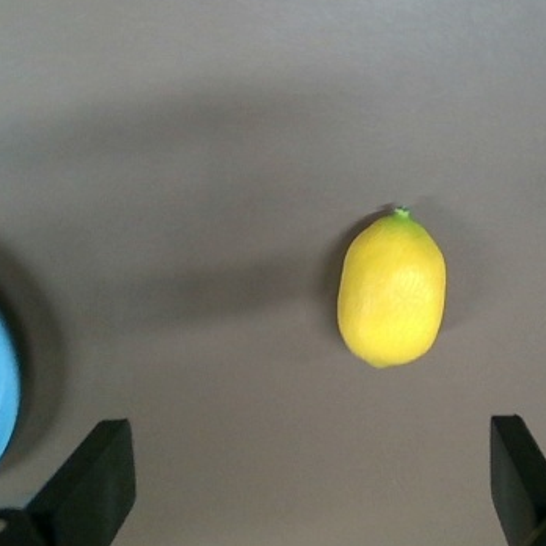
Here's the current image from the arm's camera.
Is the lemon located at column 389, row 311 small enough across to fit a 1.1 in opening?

no

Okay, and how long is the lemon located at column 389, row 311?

It measures roughly 8.6 cm.

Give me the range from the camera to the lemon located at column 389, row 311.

The camera is 33.3 cm from the lemon located at column 389, row 311.

